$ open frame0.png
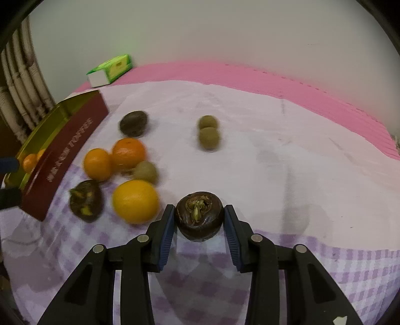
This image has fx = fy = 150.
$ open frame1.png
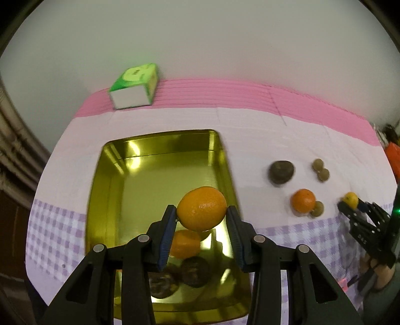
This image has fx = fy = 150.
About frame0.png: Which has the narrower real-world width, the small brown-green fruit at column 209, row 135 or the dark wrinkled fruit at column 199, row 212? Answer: the small brown-green fruit
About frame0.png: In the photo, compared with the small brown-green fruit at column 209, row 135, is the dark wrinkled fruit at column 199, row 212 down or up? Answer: down
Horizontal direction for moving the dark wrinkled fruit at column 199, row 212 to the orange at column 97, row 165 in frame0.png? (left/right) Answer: left
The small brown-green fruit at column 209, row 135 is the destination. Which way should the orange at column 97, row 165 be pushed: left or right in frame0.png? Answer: right
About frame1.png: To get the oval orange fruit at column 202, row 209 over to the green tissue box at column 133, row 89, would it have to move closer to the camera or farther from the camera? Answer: farther
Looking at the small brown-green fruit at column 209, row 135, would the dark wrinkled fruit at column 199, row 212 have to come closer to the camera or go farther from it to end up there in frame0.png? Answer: farther
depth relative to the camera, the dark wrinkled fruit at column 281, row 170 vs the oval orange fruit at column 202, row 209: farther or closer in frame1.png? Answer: farther
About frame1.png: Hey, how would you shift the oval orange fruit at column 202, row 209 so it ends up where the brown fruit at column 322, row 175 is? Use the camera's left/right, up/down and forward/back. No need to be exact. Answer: right 0.22 metres, up 0.02 metres, forward 0.11 metres
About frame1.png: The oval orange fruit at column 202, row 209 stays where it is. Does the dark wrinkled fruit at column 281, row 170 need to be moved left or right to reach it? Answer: left
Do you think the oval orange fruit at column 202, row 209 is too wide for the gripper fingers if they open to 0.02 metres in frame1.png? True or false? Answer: true
